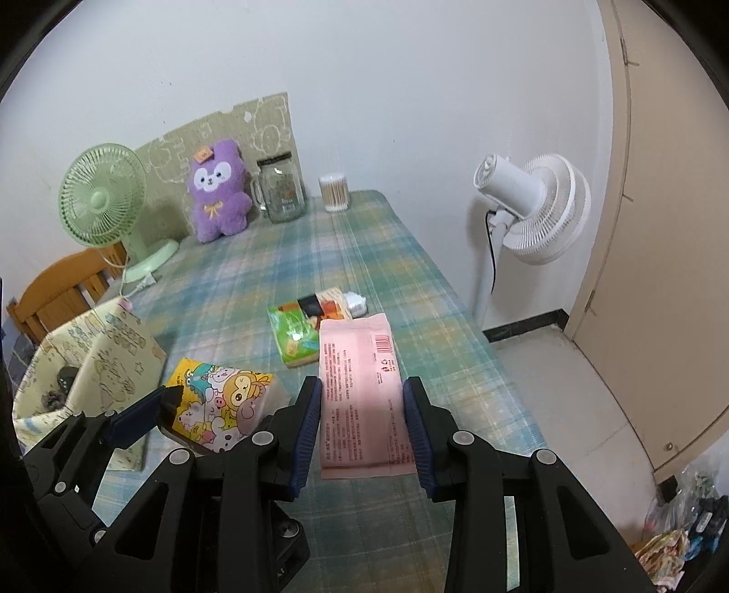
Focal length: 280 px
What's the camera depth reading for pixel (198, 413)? roughly 12.0 centimetres
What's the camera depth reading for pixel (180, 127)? roughly 44.1 centimetres
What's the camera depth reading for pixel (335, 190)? roughly 51.8 centimetres
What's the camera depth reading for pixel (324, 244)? roughly 43.1 centimetres
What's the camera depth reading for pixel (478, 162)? roughly 62.8 centimetres
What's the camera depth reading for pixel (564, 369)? roughly 97.2 centimetres
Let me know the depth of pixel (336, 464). roughly 10.2 centimetres
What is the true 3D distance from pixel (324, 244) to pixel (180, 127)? roughly 48.8 centimetres
